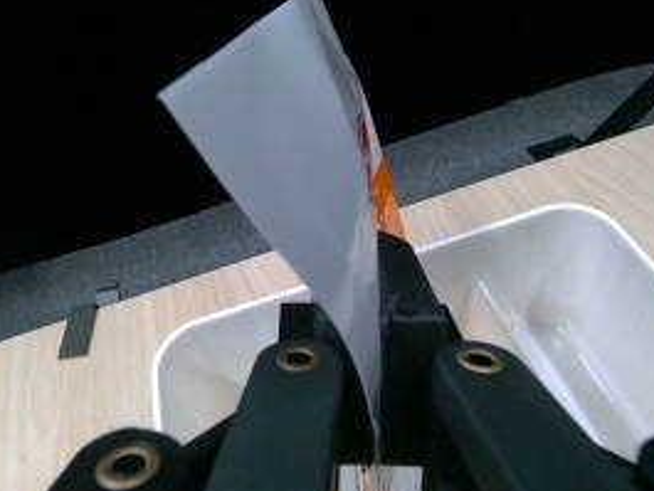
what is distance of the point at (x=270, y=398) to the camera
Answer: It's about 6.5 centimeters away.
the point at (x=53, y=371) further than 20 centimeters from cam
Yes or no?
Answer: yes
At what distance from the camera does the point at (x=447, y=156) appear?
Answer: That's 129.2 centimeters.
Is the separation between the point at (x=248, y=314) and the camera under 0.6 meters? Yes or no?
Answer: yes
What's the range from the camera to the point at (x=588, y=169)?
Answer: Its depth is about 41.8 centimeters.
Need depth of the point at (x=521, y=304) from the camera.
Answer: The camera is 33.1 centimeters from the point at (x=521, y=304).
